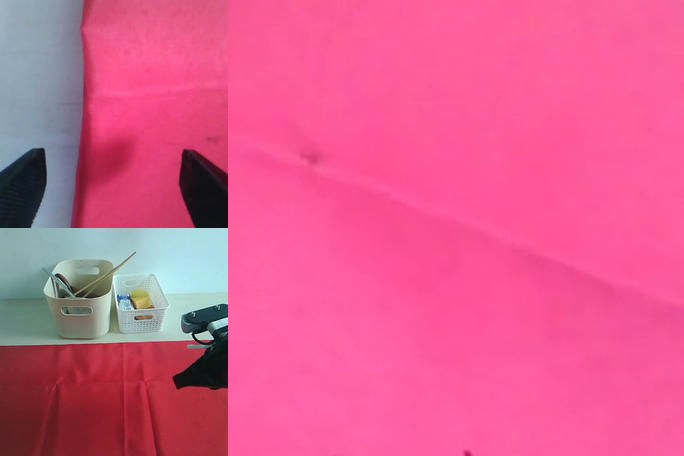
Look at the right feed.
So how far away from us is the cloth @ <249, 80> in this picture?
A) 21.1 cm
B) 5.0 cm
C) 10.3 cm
A)

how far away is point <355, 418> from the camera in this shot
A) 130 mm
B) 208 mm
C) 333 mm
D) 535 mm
B)

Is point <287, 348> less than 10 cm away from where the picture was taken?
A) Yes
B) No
B)

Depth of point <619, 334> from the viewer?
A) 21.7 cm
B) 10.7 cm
A)

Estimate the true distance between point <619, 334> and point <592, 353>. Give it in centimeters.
0.6 cm

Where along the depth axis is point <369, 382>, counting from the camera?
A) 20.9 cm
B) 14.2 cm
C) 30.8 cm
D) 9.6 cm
A)

